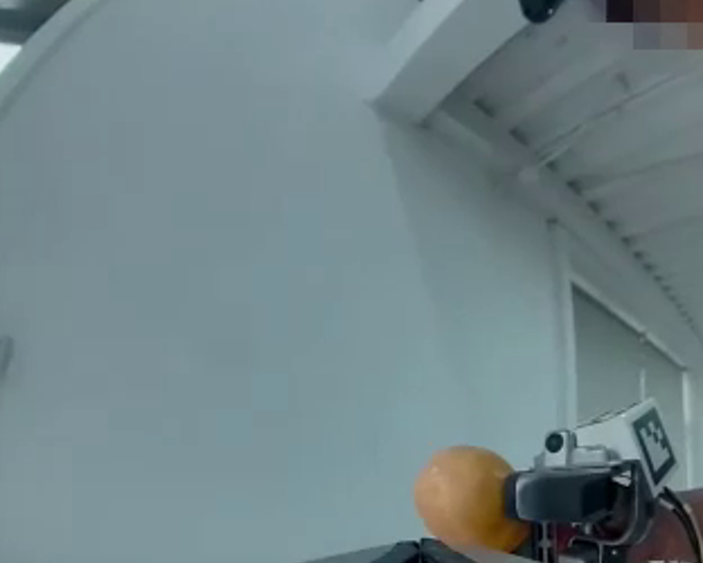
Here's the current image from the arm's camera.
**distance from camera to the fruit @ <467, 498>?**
0.5 feet

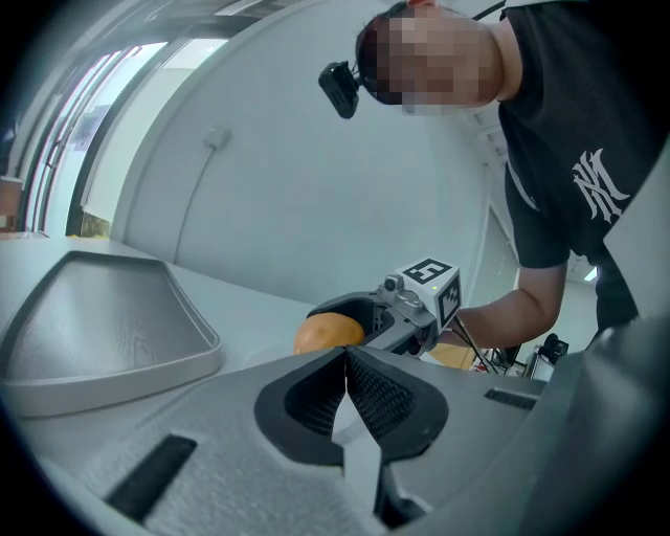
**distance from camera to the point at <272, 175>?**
1.8 feet

